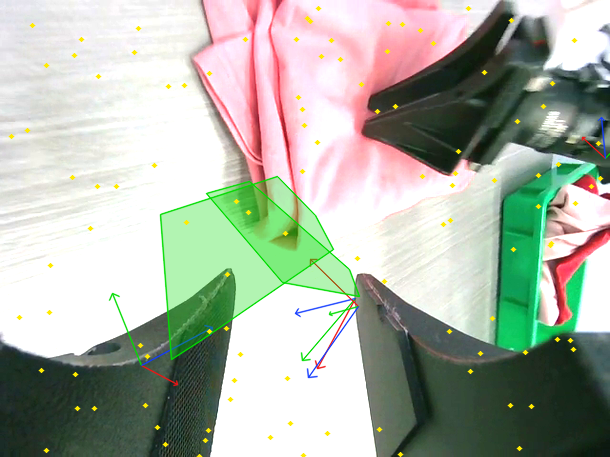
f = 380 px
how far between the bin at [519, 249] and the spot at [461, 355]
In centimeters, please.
57.2
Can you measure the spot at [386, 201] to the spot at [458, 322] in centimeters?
31.1
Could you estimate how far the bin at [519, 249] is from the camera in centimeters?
55.6
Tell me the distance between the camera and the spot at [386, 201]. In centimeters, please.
32.8
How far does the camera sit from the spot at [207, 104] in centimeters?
24.8
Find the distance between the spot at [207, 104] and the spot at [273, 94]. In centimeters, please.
4.4
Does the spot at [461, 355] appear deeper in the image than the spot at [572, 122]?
no
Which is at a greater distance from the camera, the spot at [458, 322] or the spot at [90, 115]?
spot at [458, 322]
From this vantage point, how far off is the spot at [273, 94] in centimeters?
25.2
